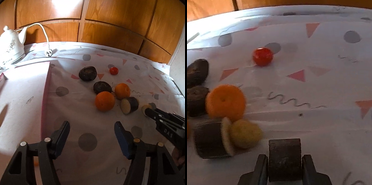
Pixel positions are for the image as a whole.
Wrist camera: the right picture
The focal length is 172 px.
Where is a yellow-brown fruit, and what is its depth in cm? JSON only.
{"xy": [246, 134], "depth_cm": 13.9}
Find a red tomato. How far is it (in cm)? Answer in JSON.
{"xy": [263, 56], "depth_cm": 23.1}
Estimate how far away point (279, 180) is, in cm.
11.1
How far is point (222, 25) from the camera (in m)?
0.39
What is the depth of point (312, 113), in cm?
17.1
